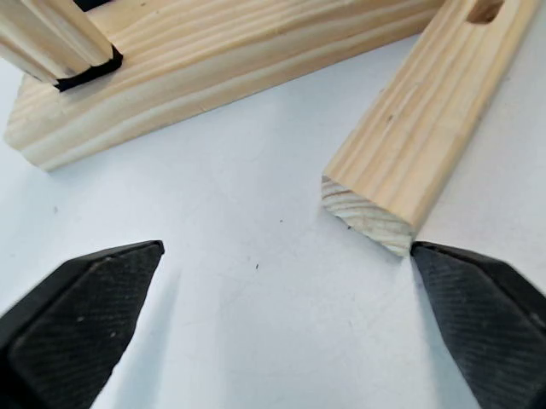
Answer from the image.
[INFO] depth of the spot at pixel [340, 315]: 9 centimeters.
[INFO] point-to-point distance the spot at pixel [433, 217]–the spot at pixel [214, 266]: 9 centimeters.
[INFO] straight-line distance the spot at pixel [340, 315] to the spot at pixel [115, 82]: 16 centimeters.
